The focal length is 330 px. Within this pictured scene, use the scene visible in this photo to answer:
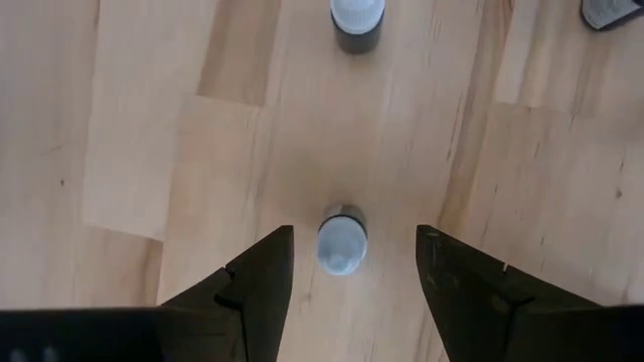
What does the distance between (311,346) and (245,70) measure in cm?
12.9

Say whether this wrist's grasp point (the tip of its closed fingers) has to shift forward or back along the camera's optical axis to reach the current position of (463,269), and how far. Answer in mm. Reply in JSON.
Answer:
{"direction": "back", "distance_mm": 35}

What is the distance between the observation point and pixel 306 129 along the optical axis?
14.2 cm

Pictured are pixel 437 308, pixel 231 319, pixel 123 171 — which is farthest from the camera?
pixel 123 171

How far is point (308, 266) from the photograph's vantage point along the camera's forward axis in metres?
0.148

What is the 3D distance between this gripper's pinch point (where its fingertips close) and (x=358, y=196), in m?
0.036

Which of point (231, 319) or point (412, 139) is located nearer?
point (231, 319)

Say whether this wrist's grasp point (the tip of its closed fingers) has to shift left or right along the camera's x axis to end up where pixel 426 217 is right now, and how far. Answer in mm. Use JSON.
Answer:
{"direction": "right", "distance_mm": 32}

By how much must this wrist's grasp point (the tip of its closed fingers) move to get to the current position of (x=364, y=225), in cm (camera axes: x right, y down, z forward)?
(0.6, 0.1, 3.4)

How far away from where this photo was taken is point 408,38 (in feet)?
0.441

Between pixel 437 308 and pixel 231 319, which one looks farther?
pixel 437 308

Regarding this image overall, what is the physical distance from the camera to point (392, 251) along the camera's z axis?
14.4cm

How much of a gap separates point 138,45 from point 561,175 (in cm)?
19.2

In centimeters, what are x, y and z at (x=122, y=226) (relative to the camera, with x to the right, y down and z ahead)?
(-9.8, 2.1, 15.4)

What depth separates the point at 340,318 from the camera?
149 mm

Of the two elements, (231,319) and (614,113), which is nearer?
(231,319)

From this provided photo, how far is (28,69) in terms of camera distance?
15.1cm

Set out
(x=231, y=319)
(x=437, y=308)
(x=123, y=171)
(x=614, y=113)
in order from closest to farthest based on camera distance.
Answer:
(x=231, y=319), (x=437, y=308), (x=614, y=113), (x=123, y=171)

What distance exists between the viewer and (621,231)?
5.26 inches

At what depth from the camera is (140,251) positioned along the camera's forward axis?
6.09 inches

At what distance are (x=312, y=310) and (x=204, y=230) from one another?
6.2 cm

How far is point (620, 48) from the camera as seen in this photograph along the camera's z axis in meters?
0.127

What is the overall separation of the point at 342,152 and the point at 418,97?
0.039m

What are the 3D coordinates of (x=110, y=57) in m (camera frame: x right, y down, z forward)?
(-0.099, -0.057, 0.147)

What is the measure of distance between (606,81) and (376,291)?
0.127 meters

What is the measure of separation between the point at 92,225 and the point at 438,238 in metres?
0.158

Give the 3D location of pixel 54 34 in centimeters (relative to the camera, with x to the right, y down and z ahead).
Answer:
(-12.5, -6.8, 14.8)
